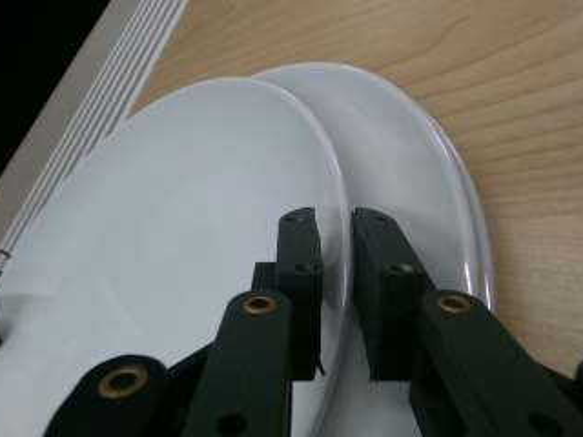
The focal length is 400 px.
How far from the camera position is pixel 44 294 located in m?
0.197

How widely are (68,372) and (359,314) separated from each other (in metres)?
0.148

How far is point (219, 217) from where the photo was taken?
170 millimetres

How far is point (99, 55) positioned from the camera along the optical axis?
0.518 metres

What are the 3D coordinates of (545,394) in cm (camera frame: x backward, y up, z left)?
(-4.9, -2.2, -3.2)

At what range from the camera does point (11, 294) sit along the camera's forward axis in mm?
198

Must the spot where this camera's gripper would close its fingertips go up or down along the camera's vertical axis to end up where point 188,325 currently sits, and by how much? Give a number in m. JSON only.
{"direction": "down", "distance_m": 0.034}

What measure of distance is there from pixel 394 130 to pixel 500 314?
6.2 centimetres

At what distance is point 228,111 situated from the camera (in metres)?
0.171

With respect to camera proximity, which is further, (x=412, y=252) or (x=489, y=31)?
(x=489, y=31)

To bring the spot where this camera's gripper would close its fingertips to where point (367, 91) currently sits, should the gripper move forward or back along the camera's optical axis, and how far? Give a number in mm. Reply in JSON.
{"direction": "forward", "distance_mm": 31}

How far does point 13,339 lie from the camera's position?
18.8cm

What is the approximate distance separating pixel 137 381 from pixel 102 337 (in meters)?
0.142

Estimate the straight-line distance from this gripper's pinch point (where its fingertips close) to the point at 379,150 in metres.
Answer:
0.034

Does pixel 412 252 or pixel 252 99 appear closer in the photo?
pixel 412 252

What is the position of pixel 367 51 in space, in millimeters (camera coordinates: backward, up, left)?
(-178, 75, -34)

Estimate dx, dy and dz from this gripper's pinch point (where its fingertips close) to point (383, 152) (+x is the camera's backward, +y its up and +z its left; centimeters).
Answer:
(-1.0, 2.7, -1.7)

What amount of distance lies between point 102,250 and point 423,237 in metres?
0.163

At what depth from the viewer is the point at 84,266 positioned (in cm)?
19.9

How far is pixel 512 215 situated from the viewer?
107mm

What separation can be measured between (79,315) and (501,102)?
7.75 inches

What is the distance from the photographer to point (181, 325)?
156 mm

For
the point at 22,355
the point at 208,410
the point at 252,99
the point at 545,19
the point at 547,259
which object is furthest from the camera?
the point at 22,355

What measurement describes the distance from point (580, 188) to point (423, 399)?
73mm

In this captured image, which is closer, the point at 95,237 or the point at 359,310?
the point at 359,310

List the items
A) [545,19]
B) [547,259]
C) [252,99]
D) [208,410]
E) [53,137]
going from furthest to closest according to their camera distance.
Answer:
[53,137], [252,99], [545,19], [547,259], [208,410]

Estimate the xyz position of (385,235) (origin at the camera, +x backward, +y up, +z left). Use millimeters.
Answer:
(-85, -4, -20)
